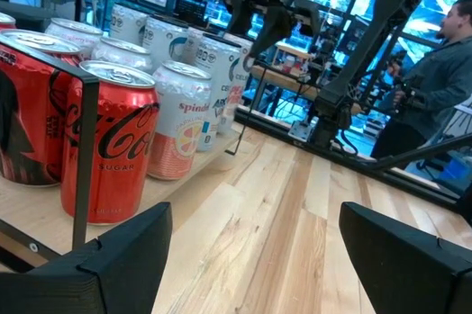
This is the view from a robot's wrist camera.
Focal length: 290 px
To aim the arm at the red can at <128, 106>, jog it 8 centimeters left and 2 centimeters up.
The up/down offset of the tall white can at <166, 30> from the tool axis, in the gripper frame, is 9 centimeters up.
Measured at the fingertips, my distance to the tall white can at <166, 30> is 34 centimeters.
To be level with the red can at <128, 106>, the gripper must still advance 10 centimeters.
